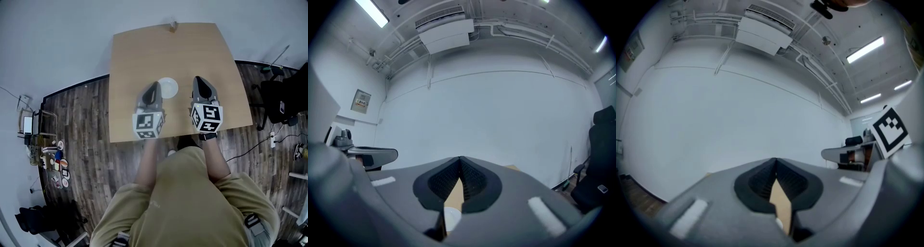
Input: the point at (x=454, y=55) vs the point at (x=459, y=99), which is further away
Output: the point at (x=454, y=55)
Input: the point at (x=484, y=82) vs the point at (x=514, y=153), which is further away
Output: the point at (x=484, y=82)
Input: Tell me the distance from the viewpoint to the point at (x=440, y=95). No need to be exact.
Output: 1.04 m
Input: I need the actual distance from the point at (x=442, y=92) to the point at (x=404, y=102), not the on-screen one. No need to be exact.
Output: 0.85 m
Input: Tell me the distance from the camera to the point at (x=404, y=102). No need to be exact.
Output: 1.19 m
Input: Estimate how far from the lens the point at (x=442, y=92) is. No need to be exact.
Output: 1.04 m
